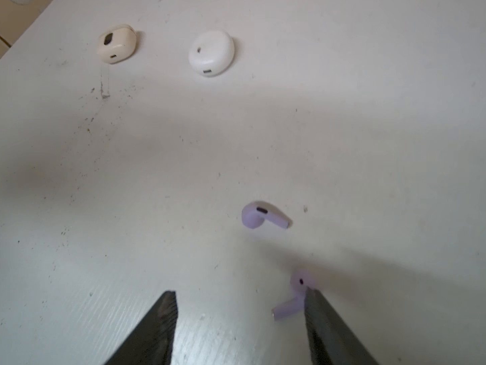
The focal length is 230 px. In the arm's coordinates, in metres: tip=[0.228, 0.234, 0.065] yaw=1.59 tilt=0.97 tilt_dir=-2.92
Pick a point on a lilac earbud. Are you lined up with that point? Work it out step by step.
Lilac earbud: pixel (303, 281)
Going straight down, the gripper lands at: (264, 304)
Gap right in the image ≈ 0.026 m
Gap up in the image ≈ 0.011 m
Image right, in the arm's axes = (cos(yaw), sin(yaw)) = (cos(1.59), sin(1.59)) = (-0.019, 1.000)
Image up, in the arm's axes = (-sin(yaw), cos(yaw)) = (-1.000, -0.019)
Move = gap right × image right + gap up × image up = 0.026 × (-0.019, 1.000) + 0.011 × (-1.000, -0.019) = (-0.011, 0.026) m
New position = tip + move = (0.228, 0.234) + (-0.011, 0.026) = (0.217, 0.260) m
Distance to move = √((-0.011)² + 0.026²) = 0.028 m
Lined up (within 0.02 m)? 0.028 ≥ 0.02, so no
